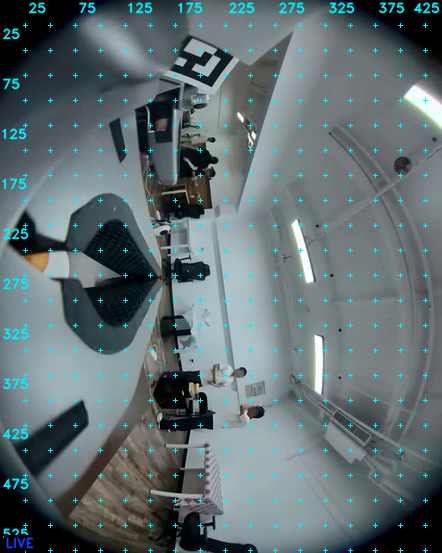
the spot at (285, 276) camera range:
359 cm
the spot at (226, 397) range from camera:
308 cm
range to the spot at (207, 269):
377 cm
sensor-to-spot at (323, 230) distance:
236 cm
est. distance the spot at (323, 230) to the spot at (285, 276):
163 cm
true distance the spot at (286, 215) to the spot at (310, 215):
90 cm
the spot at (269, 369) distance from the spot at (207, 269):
359 cm
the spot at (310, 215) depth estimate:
270 cm
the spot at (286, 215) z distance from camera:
350 cm
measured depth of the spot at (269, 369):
334 cm
